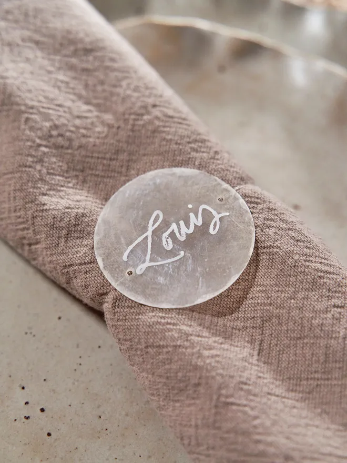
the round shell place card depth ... 0.229 meters.
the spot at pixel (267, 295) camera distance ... 0.222 meters.
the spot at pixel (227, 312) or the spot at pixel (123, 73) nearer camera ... The spot at pixel (227, 312).
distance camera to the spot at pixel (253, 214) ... 0.234 meters.
